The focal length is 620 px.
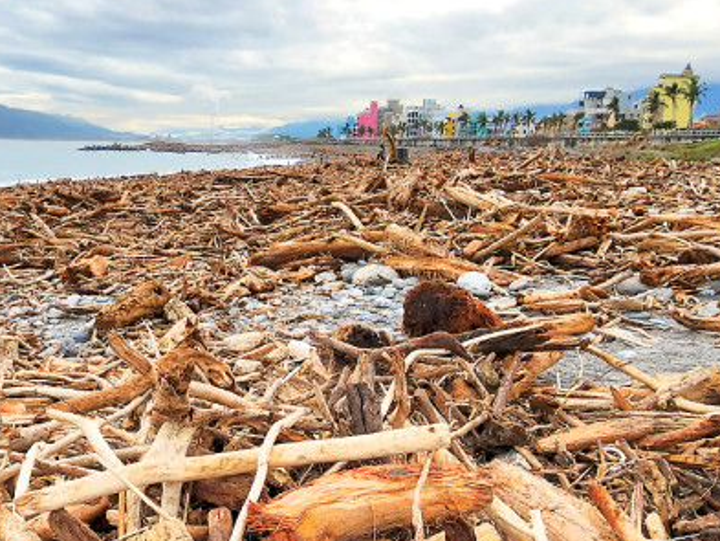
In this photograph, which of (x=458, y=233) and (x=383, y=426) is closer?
(x=383, y=426)

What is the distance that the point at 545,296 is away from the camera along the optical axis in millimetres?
5908

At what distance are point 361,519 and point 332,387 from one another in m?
0.90

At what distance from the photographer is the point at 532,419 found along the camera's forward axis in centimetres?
319

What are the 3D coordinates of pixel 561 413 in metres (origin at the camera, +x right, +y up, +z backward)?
(1.01, -0.74, -3.22)

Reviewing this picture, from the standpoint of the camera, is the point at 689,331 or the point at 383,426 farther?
the point at 689,331

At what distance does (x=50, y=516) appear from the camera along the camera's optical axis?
6.46 ft

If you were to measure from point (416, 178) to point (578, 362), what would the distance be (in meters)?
7.66

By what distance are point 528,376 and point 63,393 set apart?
99.9 inches

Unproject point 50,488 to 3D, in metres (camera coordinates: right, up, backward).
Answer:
(-1.09, -0.77, -2.03)

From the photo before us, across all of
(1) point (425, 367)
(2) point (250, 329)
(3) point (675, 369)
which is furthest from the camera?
(2) point (250, 329)

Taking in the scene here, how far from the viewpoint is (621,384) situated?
3.99 metres

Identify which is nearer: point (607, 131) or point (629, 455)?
point (629, 455)

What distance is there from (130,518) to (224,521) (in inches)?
14.4

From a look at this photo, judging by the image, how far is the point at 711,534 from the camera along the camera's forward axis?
2440 mm

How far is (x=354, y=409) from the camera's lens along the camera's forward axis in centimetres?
259

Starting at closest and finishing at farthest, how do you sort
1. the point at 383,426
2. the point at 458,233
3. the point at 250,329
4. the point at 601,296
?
1. the point at 383,426
2. the point at 250,329
3. the point at 601,296
4. the point at 458,233

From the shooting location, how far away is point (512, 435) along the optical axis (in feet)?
9.25

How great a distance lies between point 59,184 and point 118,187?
6.56 feet

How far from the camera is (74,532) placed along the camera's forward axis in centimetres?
194

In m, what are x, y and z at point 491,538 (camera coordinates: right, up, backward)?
(0.44, -0.91, -2.08)

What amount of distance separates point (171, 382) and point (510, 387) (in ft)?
5.93

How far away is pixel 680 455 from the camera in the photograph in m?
2.83
